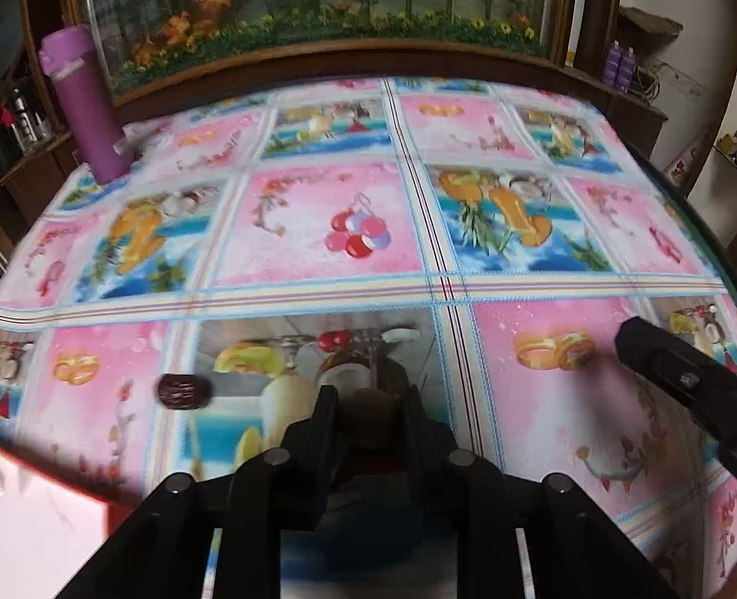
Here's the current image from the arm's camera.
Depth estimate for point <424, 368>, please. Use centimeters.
The camera is 14.6 cm from point <424, 368>.
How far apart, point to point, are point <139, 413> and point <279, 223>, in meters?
I get 0.147 m.
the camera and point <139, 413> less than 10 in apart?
Yes
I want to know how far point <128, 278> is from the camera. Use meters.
It's roughly 0.187 m from the lens.
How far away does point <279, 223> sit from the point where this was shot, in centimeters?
That's 21.1 cm.
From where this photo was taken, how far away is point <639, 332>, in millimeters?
89 mm from the camera.
